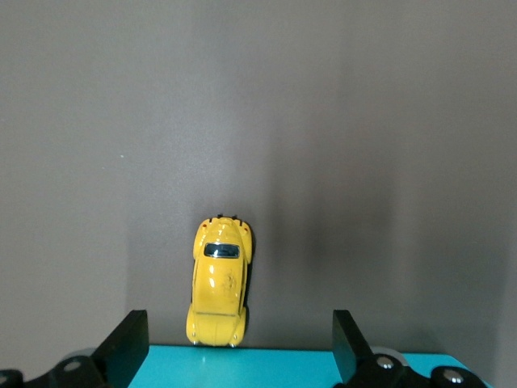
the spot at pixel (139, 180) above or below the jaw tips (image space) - above
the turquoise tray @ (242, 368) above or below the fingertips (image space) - below
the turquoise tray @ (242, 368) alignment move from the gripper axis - 0.4 centimeters to the left, 7.5 centimeters down
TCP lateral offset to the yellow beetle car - 2.2 centimeters to the left
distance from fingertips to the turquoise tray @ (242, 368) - 10.2 centimeters
